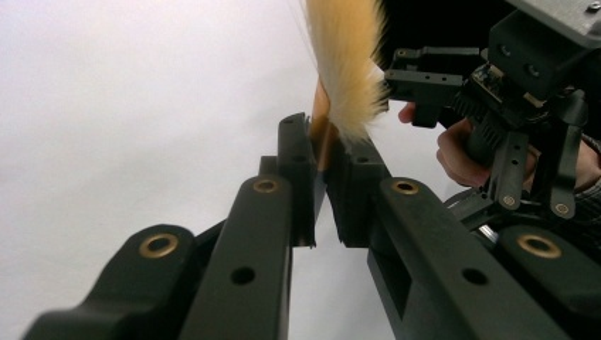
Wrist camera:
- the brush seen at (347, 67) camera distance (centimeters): 8.5
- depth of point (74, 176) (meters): 0.198
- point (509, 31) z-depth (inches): 6.7
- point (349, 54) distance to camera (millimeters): 84
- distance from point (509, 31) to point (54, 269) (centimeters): 28.2
